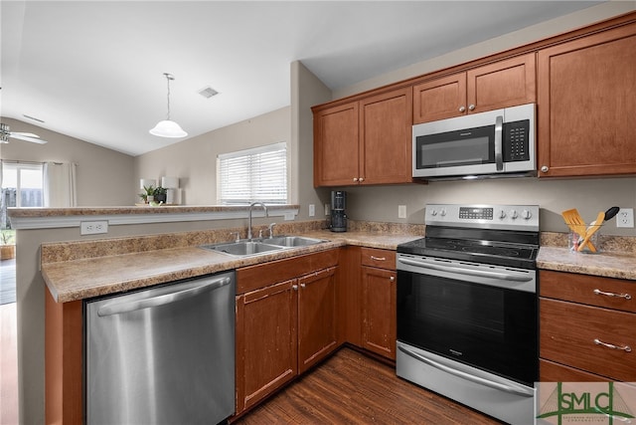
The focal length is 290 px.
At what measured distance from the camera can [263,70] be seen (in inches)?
118

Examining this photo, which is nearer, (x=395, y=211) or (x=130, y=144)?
(x=395, y=211)

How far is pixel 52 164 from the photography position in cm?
677

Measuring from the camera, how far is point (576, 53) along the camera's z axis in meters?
1.65

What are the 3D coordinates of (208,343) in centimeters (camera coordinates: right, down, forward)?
(-53, 63, 138)

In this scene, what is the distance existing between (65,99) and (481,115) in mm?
5878

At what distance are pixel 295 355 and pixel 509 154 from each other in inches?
73.7

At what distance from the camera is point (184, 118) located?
4.83m

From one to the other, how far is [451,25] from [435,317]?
206cm

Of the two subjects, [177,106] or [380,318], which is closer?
[380,318]

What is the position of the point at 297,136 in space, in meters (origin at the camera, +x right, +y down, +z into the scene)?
(-0.19, -0.72, 2.76)

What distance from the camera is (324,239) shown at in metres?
2.29

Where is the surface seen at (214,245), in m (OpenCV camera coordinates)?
(-0.72, 0.23, 2.02)

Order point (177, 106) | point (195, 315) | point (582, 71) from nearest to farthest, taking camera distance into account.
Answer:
point (195, 315) → point (582, 71) → point (177, 106)

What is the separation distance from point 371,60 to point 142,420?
9.52ft

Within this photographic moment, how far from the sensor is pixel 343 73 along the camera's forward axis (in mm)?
2848

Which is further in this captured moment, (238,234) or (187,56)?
(187,56)

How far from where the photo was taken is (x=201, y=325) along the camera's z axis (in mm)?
1357

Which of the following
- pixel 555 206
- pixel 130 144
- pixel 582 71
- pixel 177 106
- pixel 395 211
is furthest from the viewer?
pixel 130 144

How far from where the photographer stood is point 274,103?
12.8ft

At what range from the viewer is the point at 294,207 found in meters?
2.70

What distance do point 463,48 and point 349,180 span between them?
1.40 metres

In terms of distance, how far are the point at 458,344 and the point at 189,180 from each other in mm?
5836
